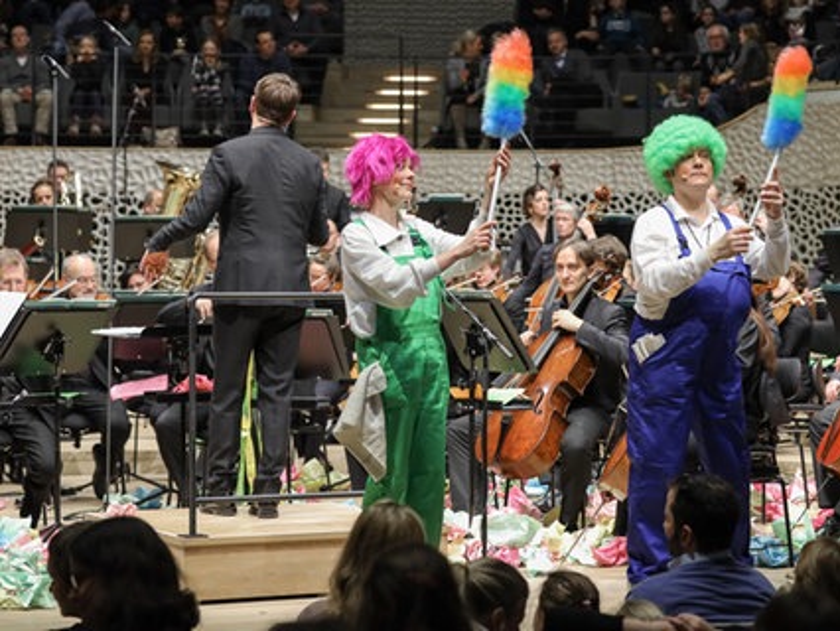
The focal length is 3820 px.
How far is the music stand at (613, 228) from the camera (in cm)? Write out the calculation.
Endpoints: (593, 223), (635, 223)
Actual size ≈ 25.4 cm
Apparent size = 635 - 593 = 42 px
Distance from the camera = focal length · actual size / apparent size = 3820 · 25.4 / 42 = 2310.2 cm
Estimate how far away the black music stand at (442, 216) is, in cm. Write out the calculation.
Endpoints: (416, 213), (476, 213)
Actual size ≈ 37.8 cm
Apparent size = 476 - 416 = 60 px
Distance from the camera = focal length · actual size / apparent size = 3820 · 37.8 / 60 = 2406.6 cm
